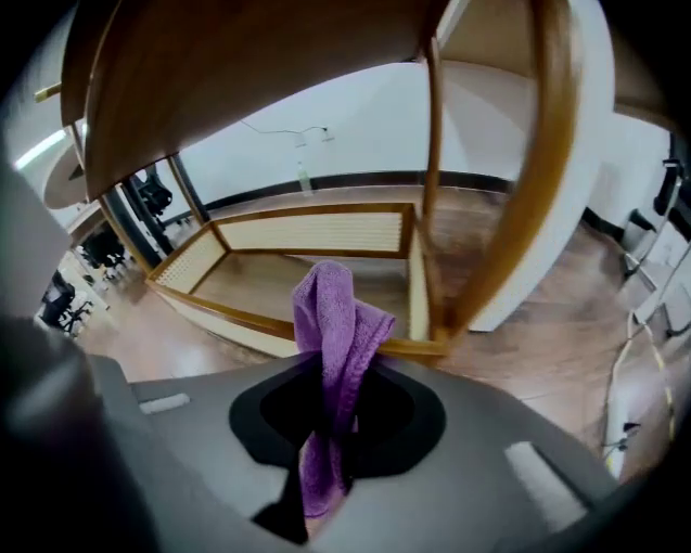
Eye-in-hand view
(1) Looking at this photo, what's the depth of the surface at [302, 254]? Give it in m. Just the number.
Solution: 0.440
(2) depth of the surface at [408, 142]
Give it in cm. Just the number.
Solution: 68.2
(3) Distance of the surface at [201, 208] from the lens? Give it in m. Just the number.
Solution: 0.755
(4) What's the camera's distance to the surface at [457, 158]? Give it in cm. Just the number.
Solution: 64.2
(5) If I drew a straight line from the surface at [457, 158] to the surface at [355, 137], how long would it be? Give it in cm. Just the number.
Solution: 56.3
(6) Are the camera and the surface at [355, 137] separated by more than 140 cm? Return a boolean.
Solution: False
